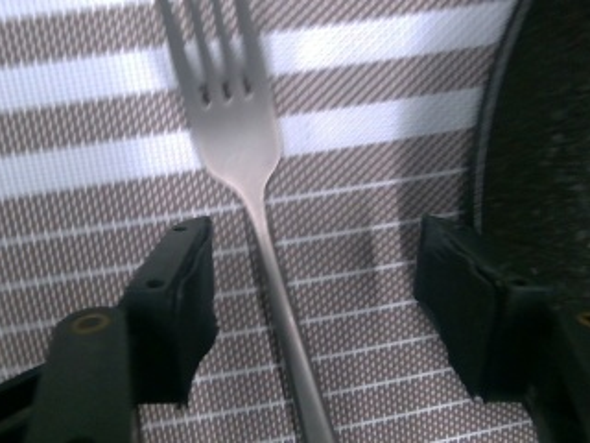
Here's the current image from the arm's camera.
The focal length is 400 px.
Distance of the dark plate at (589, 157) from the lens?
1. 3 cm
2. 6 cm
3. 1 cm
4. 12 cm
4. 12 cm
Guess how far the spot at pixel (177, 325) is from the lens.
1. 11 cm
2. 7 cm
3. 2 cm
4. 4 cm
2. 7 cm
distance from camera to the spot at pixel (541, 144)?
1. 11 cm
2. 16 cm
1. 11 cm
How far off is the striped placemat at (56, 139) from whoever took this picture?
1. 11 cm
2. 18 cm
1. 11 cm
From the camera, how far is the silver fork at (246, 157)?
1. 1 cm
2. 6 cm
3. 12 cm
4. 3 cm
3. 12 cm
i need the depth for the spot at pixel (165, 39)
1. 5 cm
2. 52 cm
3. 24 cm
4. 11 cm
4. 11 cm
What distance is there between the striped placemat at (56, 139) and the spot at pixel (541, 144)?
1. 13 cm
2. 20 cm
3. 29 cm
1. 13 cm
